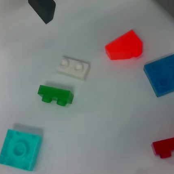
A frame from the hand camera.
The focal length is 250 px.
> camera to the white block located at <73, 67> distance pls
9.7 in
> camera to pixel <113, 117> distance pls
9.0 in
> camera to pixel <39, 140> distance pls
8.9 in
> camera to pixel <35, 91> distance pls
9.9 in
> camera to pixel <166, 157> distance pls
7.9 in
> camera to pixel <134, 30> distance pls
10.1 in
